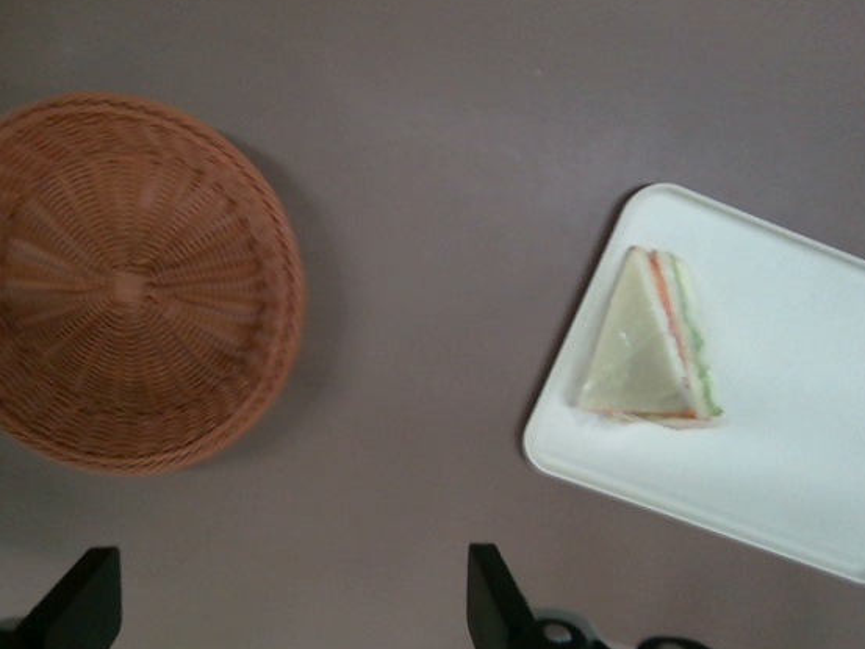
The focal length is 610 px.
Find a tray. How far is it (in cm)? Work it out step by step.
Position in the image: (800, 441)
Opposite edges: (693, 524), (795, 233)
Span in the image = sqrt((795 - 693)^2 + (524 - 233)^2) = 308 px
True span ≈ 27.0 cm
Distance = focal length * true span / span in the image = 610 * 27.0 / 308 = 53.5 cm
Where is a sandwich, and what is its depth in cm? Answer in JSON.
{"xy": [649, 344], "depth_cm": 51.9}
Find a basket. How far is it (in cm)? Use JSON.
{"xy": [111, 285], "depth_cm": 49.9}
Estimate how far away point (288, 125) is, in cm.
49.1
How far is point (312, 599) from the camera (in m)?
0.562
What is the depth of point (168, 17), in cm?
47.7
